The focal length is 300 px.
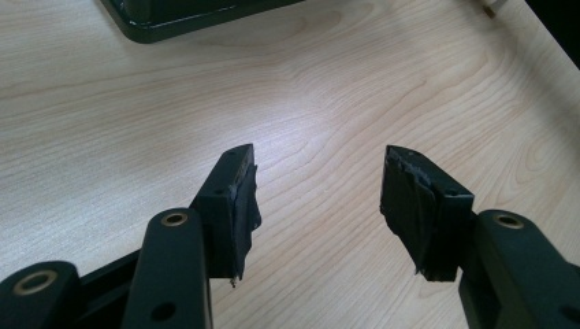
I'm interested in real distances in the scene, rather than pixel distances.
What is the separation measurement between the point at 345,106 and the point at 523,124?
238 mm

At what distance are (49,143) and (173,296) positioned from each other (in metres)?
0.144

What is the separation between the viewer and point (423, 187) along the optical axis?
3.14 inches

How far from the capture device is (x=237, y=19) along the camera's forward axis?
0.733 feet

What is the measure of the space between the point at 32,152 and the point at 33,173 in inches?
0.42

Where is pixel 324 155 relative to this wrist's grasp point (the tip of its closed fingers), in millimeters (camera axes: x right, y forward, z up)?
(15, 99, 8)

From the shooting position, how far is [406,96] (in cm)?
26.8

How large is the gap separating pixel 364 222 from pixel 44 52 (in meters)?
0.216

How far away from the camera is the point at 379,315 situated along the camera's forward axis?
18.4cm

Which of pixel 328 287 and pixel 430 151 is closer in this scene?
pixel 328 287

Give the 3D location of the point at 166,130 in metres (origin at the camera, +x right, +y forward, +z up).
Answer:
(-0.072, 0.173, 0.020)

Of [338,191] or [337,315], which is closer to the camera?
[337,315]

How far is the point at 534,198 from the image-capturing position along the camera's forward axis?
0.289 metres

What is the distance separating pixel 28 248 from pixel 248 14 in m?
0.199

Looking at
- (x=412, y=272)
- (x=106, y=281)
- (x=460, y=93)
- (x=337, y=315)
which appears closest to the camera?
(x=106, y=281)

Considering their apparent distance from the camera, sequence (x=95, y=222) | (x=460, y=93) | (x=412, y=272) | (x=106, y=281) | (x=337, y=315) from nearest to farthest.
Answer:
1. (x=106, y=281)
2. (x=95, y=222)
3. (x=337, y=315)
4. (x=412, y=272)
5. (x=460, y=93)

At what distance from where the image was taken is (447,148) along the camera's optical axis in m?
0.265

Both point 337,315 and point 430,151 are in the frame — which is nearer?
point 337,315

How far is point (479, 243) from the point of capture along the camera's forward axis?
0.068 metres

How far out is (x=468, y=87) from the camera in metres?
0.313

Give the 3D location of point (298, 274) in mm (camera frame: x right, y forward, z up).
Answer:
(5, 174, -64)

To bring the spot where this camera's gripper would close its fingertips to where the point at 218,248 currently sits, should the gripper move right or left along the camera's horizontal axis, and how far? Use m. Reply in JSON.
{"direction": "left", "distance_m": 0.029}

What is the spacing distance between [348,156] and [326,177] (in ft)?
0.087

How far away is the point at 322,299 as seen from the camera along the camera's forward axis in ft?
0.569

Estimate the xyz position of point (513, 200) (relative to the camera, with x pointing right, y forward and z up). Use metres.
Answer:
(0.209, 0.275, -0.034)

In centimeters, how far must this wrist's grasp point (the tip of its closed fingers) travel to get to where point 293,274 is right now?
8.7

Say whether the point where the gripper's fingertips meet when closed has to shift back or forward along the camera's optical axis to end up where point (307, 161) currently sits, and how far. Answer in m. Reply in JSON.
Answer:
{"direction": "forward", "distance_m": 0.092}
